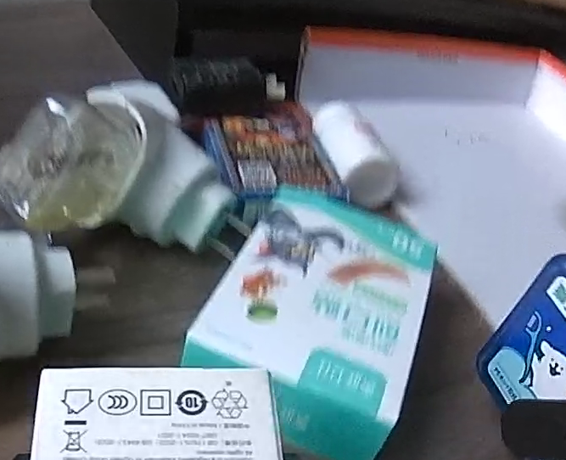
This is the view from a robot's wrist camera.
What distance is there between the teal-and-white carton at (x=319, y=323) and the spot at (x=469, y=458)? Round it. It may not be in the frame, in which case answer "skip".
0.08 metres.
